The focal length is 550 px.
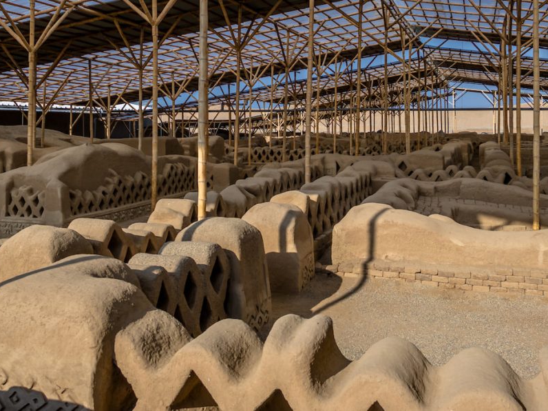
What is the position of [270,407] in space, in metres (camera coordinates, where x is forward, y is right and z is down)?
(3.12, -0.02, 1.14)

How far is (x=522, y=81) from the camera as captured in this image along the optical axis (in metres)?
36.6

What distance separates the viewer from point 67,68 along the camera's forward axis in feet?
92.5

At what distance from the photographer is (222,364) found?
296 cm

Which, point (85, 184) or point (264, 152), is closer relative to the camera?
point (85, 184)

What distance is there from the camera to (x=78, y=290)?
10.9ft

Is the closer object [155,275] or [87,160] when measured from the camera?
[155,275]

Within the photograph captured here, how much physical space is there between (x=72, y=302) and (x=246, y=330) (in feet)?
3.38

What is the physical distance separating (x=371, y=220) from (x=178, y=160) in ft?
35.6

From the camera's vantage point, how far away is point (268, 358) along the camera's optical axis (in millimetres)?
2948

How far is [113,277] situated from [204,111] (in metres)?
4.56

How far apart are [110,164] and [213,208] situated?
5362 mm

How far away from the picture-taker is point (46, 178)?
1166 centimetres

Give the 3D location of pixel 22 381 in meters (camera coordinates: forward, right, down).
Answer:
(3.20, -1.46, 1.02)

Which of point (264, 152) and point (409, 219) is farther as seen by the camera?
point (264, 152)

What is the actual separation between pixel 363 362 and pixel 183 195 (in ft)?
47.1

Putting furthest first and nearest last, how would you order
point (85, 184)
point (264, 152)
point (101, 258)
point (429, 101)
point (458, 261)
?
1. point (429, 101)
2. point (264, 152)
3. point (85, 184)
4. point (458, 261)
5. point (101, 258)

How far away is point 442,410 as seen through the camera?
2.54m

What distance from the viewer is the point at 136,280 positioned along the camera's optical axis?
4.13 m

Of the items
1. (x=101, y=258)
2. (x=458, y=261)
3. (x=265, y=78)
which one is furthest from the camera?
(x=265, y=78)

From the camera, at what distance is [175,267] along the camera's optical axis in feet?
15.2

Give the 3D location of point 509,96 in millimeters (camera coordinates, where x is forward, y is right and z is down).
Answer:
(16821, 7238, -3338)

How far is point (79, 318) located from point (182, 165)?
1420 cm
